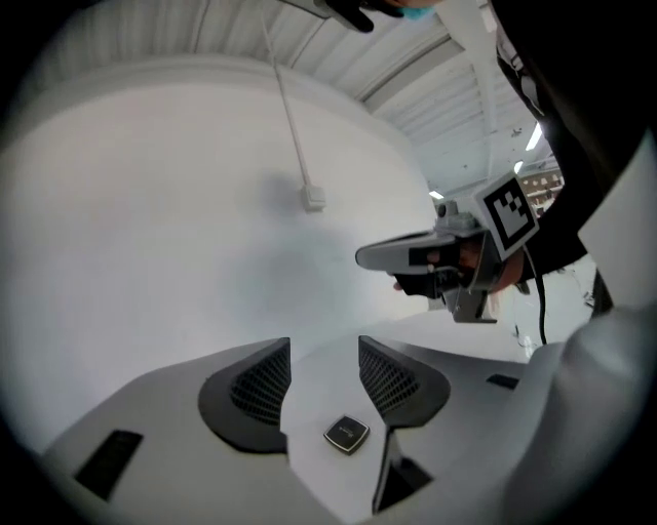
Q1. Which is further into the scene, the spot at pixel (400, 199) or the small socket box seen at (313, 196)? Return JSON.
A1. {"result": "spot at pixel (400, 199)"}

Q2. Which is further into the scene, the spot at pixel (215, 260) or the spot at pixel (317, 220)? Return JSON.
A2. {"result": "spot at pixel (317, 220)"}

Q3. Which is further into the scene, the spot at pixel (237, 319) or the spot at pixel (302, 121)? Return JSON.
A3. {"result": "spot at pixel (302, 121)"}

Q4. Which is further into the scene, the spot at pixel (364, 178) or the spot at pixel (341, 176)? Return JSON.
A4. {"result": "spot at pixel (364, 178)"}

Q5. What's the spatial distance between the spot at pixel (341, 176) and the small socket box seen at (313, 196)? Answer in cm. No need to be exact. Return JSON.
A5. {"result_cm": 27}

